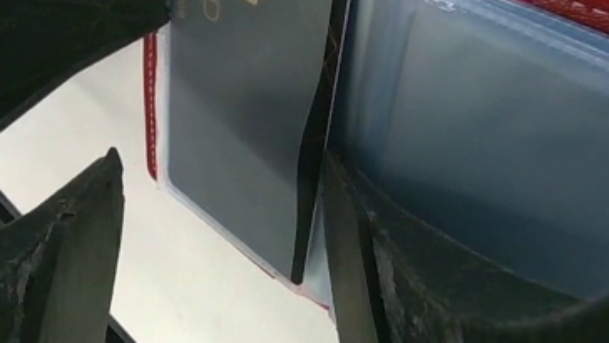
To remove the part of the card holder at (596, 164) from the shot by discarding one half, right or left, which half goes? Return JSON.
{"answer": "right"}

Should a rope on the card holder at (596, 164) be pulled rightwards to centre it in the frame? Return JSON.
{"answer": "no"}

